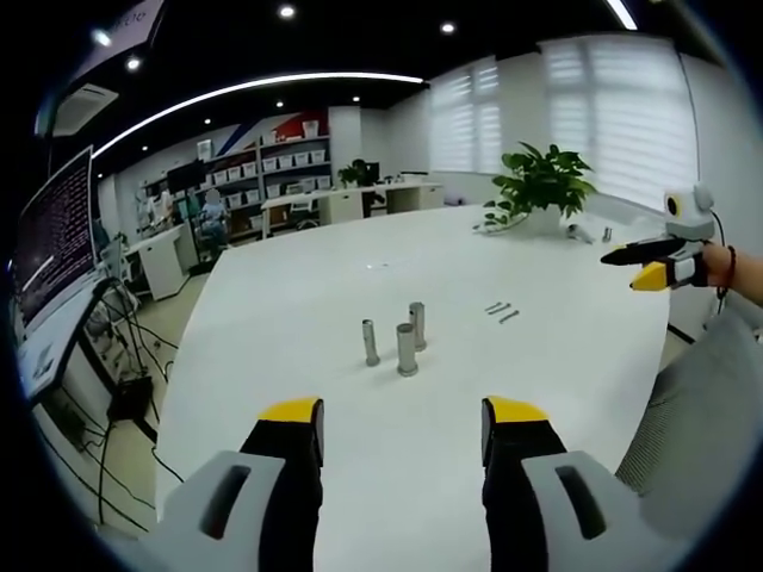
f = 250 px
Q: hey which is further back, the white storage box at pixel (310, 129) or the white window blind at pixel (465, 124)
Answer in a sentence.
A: Between the white storage box at pixel (310, 129) and the white window blind at pixel (465, 124), the greater distance from the camera belongs to the white storage box.
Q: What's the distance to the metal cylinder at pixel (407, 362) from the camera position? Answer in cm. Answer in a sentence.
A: From the look of it, the metal cylinder at pixel (407, 362) is 28.8 centimeters from the camera.
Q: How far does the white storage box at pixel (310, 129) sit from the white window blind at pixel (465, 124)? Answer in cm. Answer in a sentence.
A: Taking depth into account, the white window blind at pixel (465, 124) and the white storage box at pixel (310, 129) are 318.6 centimeters apart.
